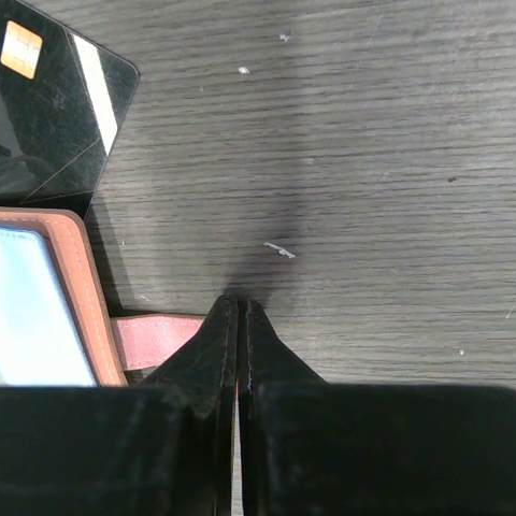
Tell me the sideways offset of the pocketed credit card seen at (19, 91) relative to the end effector.
Probably 0.055 m left.

The pocketed credit card seen at (19, 91) is how far from the camera?
About 0.118 m from the camera.

